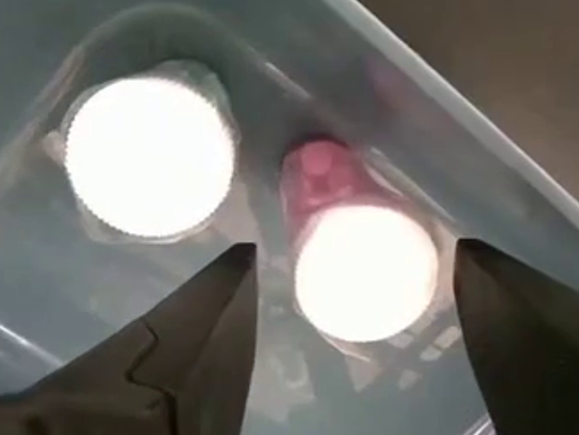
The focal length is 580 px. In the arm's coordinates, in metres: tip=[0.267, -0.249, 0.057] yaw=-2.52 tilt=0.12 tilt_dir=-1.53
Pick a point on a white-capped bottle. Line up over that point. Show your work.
White-capped bottle: pixel (366, 270)
Going straight down, the gripper lands at: (368, 273)
Offset right in the picture ≈ 0.000 m
Offset up in the picture ≈ 0.001 m
Picture right, in the arm's axes = (cos(yaw), sin(yaw)) = (cos(-2.52), sin(-2.52)) = (-0.813, -0.582)
Picture up, in the arm's axes = (-sin(yaw), cos(yaw)) = (0.582, -0.813)
Move = offset right × picture right + offset up × picture up = 0.000 × (-0.813, -0.582) + 0.001 × (0.582, -0.813) = (0.001, -0.001) m
Target = tip + move = (0.267, -0.249) + (0.001, -0.001) = (0.268, -0.250) m
Distance to move = √(0.001² + (-0.001)²) = 0.001 m
Lined up already (within 0.02 m)? 0.001 < 0.02, so yes
